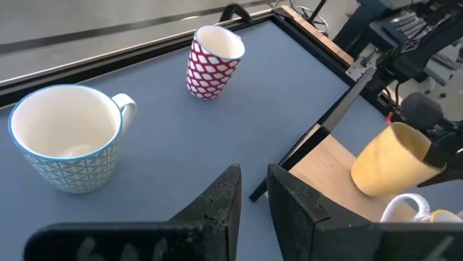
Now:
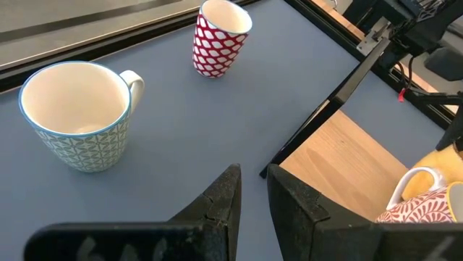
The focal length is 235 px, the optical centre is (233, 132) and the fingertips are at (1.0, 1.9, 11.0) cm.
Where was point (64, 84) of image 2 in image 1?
[56, 107]
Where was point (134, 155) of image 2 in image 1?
[124, 176]
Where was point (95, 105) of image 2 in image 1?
[86, 127]
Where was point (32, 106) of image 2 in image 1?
[21, 130]
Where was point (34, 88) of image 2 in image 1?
[24, 111]
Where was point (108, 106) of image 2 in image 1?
[99, 129]
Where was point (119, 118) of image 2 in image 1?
[109, 142]
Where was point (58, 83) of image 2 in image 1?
[49, 107]
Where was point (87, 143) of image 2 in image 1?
[75, 167]
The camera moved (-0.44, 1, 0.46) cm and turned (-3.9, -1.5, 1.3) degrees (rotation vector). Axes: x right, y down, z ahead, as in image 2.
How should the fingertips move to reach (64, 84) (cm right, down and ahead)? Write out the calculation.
In image 1: (56, 107)
Lens distortion: small, but the parallax is too slight for a reliable depth
Depth by eye ≈ 22.9 cm
Right of the camera ≈ -16.6 cm
Down from the camera ≈ -4.8 cm
From the fingertips = (right, down, depth) - fingertips = (-16.6, -4.8, 22.9) - (1.0, 1.9, 11.0) = (-17.6, -6.7, 11.9) cm
Between the fingers? no
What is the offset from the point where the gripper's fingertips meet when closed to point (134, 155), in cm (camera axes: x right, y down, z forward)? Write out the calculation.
In image 1: (124, 176)
Lens distortion: small
With the camera's turn undone = (124, 176) rotated by (3.9, 1.5, -1.3) degrees = (133, 162)
Shift in y = 162 - 155 = 7 px, too small to triangulate
Depth by eye ≈ 30.6 cm
Right of the camera = (x - centre x) × depth / focal length = (134 - 233) × 30.6 / 235 = -12.9 cm
Down from the camera = (y - centre y) × depth / focal length = (155 - 132) × 30.6 / 235 = 3.0 cm
From the fingertips = (right, down, depth) - fingertips = (-12.9, 3.0, 30.6) - (1.0, 1.9, 11.0) = (-13.9, 1.1, 19.6) cm
Between the fingers? no
